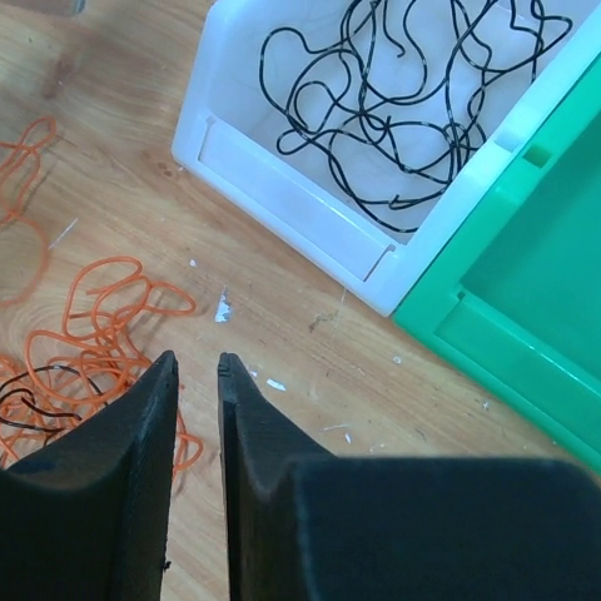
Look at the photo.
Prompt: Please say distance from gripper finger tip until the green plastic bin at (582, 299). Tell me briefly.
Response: That's about 18 cm.

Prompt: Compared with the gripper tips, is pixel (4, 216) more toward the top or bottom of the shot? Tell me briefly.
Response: Pixel (4, 216) is closer to the top edge than the gripper tips.

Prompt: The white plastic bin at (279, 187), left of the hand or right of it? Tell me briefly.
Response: My answer: right.

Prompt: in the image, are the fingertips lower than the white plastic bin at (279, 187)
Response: Yes.

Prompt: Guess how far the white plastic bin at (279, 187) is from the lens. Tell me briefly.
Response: About 22 cm.

